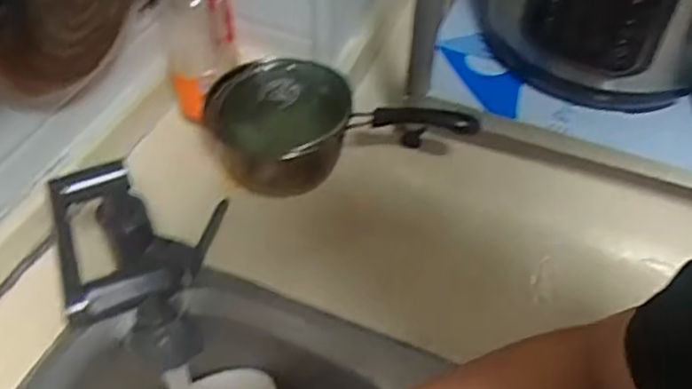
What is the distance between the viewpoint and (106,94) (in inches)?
29.69

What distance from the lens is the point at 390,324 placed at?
0.654 metres

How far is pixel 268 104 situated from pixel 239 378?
308 millimetres

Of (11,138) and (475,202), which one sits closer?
(11,138)

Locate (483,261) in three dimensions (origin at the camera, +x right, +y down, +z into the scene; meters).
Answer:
(0.138, 0.067, 0.664)

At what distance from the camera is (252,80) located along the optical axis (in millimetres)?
718

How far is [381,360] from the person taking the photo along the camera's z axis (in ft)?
2.108

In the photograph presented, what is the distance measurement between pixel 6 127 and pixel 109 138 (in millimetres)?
155

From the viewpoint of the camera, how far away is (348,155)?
2.700 ft

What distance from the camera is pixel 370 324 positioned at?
656 mm

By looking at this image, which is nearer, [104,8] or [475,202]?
[104,8]

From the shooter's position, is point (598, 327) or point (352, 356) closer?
point (598, 327)

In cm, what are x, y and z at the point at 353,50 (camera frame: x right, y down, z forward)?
(1.3, -24.9, 114.0)

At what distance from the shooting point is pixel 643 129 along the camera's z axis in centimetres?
76.4

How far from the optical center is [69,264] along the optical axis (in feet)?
1.468

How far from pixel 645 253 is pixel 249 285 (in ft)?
1.431

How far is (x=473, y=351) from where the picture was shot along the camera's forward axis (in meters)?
0.644

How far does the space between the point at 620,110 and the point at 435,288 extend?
1.004 feet

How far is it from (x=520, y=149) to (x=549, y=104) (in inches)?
3.01

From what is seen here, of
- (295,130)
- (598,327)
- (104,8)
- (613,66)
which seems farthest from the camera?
(295,130)

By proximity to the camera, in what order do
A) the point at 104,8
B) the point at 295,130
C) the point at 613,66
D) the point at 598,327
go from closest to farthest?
1. the point at 598,327
2. the point at 104,8
3. the point at 613,66
4. the point at 295,130

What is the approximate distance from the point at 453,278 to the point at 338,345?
0.133 meters

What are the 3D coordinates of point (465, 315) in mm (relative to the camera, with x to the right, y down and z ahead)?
(118, 120, 653)
